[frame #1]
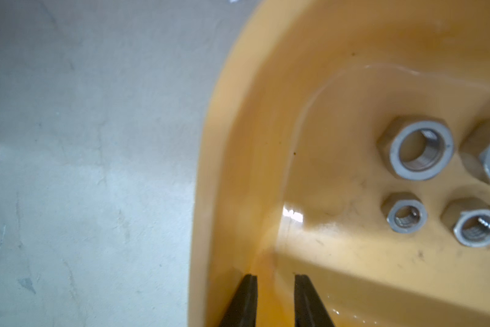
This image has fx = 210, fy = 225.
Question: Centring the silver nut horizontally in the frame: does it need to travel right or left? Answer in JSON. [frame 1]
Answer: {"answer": "left"}

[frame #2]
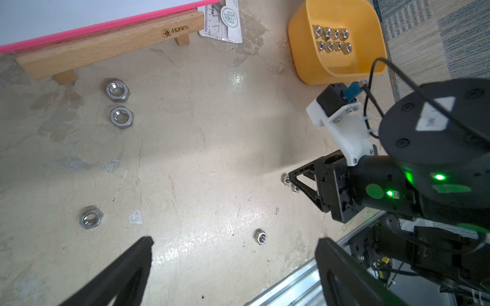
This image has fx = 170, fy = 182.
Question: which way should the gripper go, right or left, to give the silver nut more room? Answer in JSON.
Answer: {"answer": "right"}

